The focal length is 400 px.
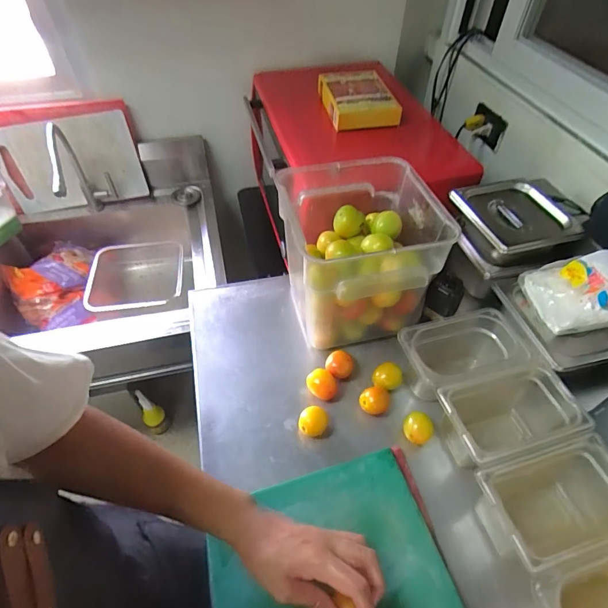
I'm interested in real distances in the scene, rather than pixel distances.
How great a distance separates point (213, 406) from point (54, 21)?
105.3 centimetres

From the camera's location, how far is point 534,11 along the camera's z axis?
832 millimetres

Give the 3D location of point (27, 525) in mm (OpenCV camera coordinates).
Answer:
(-186, 149, 267)

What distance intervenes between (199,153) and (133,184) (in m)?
0.22

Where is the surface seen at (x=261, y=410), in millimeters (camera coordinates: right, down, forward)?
(-66, 163, 606)

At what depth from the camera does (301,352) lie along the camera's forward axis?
67.4 cm

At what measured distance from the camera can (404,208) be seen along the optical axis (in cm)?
64.3

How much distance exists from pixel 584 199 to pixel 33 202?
1351 mm

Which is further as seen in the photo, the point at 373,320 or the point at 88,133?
the point at 88,133

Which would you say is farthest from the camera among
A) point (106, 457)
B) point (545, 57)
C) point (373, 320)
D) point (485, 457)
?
point (545, 57)

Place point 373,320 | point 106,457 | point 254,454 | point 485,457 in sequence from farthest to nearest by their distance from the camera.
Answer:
point 373,320
point 254,454
point 485,457
point 106,457

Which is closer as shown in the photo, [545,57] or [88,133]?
[545,57]

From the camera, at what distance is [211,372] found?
639 millimetres

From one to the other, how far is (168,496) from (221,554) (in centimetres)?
11.1

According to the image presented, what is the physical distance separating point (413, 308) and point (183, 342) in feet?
1.70

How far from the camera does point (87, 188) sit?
3.553 feet

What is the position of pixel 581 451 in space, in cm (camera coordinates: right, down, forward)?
(33.8, 18.0, 48.2)

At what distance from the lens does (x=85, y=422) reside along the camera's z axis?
0.41m

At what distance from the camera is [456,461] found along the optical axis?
549mm

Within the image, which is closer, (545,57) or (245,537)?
(245,537)

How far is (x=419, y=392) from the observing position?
2.017 ft

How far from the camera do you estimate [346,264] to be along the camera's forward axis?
55.1cm

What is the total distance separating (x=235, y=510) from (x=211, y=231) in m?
0.96
